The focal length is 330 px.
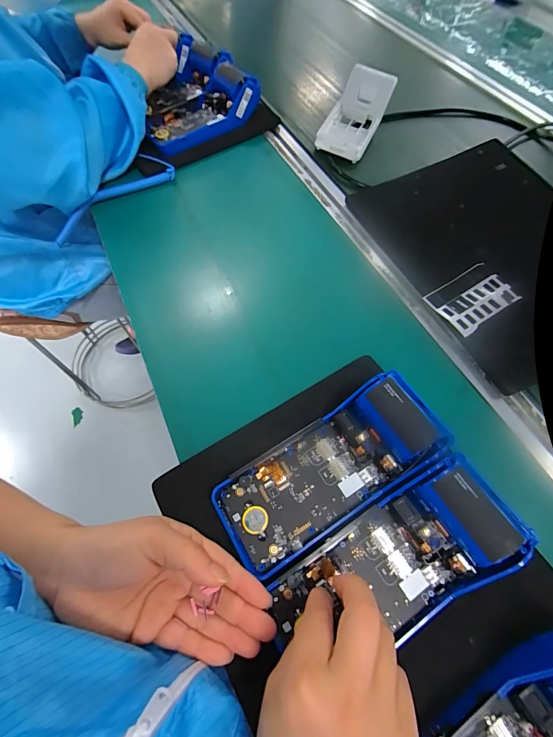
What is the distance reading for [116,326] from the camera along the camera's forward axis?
3.930 feet

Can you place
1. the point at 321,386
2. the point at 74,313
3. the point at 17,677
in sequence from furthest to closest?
the point at 74,313, the point at 321,386, the point at 17,677

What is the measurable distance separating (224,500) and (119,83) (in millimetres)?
575

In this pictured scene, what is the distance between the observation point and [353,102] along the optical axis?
54.6 centimetres

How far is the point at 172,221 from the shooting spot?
1.728ft

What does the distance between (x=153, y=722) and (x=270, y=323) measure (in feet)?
1.661

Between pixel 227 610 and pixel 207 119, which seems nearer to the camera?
pixel 227 610

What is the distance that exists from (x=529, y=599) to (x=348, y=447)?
0.171m

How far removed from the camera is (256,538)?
264mm

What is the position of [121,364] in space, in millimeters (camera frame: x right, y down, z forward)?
(-565, -15, 1201)

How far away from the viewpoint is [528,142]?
550mm

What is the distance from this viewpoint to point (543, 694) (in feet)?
0.683

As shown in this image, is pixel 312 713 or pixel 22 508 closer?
pixel 312 713

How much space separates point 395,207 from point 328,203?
3.83 inches

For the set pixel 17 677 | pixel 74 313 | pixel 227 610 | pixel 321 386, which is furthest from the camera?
pixel 74 313

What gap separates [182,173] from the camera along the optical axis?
50.5 cm

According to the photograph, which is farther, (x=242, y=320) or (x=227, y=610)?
(x=242, y=320)

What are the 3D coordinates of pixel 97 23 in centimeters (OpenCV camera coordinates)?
(-31.3, -60.3, 57.6)

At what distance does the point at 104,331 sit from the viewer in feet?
3.853

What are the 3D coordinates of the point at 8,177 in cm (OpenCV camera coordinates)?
(-32.3, -23.0, 39.7)

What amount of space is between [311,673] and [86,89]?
0.656 m

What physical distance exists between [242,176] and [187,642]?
22.63 inches

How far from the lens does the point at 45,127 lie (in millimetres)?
388
